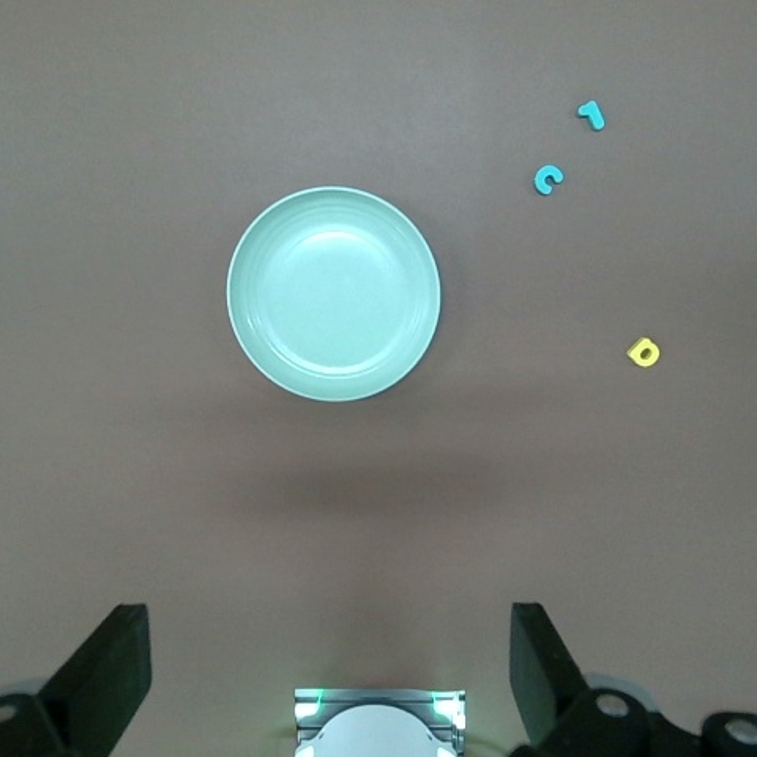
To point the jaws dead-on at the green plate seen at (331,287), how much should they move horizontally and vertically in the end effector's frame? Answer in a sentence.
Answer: The in-plane displacement between the gripper axis and the green plate amounts to 27 millimetres to the left and 118 millimetres up.
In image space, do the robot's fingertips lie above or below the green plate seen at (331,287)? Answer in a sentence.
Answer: In the photo, the robot's fingertips are below the green plate seen at (331,287).
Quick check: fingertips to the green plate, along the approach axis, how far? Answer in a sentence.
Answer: Only counting the approach direction, the green plate is forward of the fingertip plane by 429 millimetres.
